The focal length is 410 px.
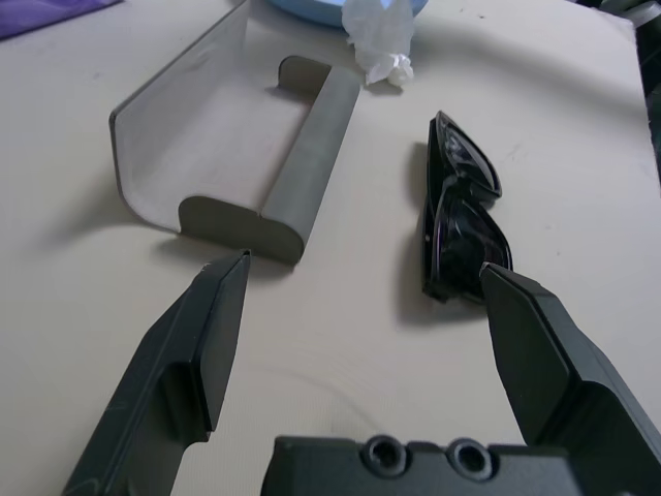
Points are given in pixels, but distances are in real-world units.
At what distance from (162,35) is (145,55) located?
0.117 feet

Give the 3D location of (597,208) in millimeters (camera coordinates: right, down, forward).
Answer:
(188, -30, 283)

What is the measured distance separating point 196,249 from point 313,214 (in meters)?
0.059

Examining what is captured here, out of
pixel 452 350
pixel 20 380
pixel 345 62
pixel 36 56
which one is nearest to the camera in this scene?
pixel 20 380

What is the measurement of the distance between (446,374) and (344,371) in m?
0.047

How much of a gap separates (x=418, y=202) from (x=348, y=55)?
18.6 centimetres

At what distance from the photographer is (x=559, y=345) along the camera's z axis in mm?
84

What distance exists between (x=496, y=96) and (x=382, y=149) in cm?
15.8

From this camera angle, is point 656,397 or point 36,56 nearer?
point 656,397

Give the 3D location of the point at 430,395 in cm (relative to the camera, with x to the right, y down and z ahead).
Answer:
(4.3, 6.2, 17.4)

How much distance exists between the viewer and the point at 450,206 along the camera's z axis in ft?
0.708

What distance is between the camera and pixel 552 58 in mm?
454

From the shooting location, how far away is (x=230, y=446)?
14.8 centimetres

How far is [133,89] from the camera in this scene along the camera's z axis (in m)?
0.270

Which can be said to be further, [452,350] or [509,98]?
[509,98]

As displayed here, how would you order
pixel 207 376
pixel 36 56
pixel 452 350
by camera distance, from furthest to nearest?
pixel 36 56
pixel 452 350
pixel 207 376

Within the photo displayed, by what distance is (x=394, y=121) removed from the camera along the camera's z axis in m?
0.305

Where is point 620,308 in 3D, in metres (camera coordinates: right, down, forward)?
(0.163, 0.032, 0.226)

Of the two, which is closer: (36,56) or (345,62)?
(36,56)

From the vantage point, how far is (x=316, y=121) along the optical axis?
23.8cm

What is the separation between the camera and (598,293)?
230 millimetres

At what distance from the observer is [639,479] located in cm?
6.7
